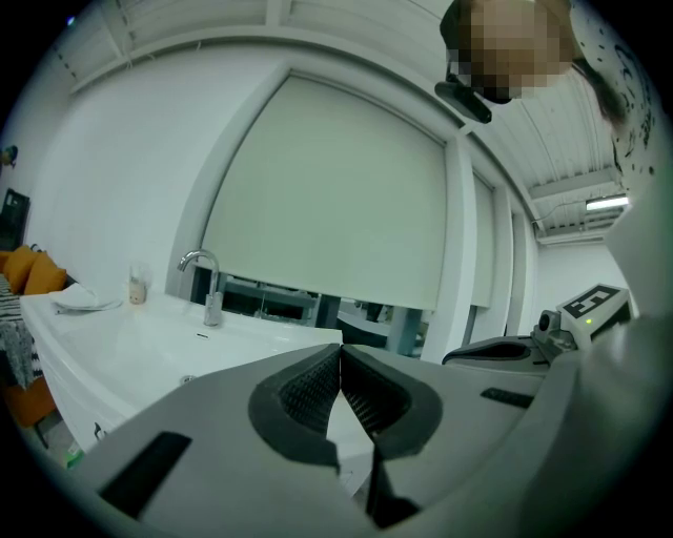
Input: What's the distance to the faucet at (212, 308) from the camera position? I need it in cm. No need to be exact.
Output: 41
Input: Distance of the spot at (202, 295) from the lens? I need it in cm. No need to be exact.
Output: 72
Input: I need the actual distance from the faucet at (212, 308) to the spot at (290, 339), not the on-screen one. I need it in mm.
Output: 282
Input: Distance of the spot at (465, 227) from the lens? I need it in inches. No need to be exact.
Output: 37
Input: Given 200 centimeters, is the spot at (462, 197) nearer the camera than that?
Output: Yes
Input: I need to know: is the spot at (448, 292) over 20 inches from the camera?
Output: Yes
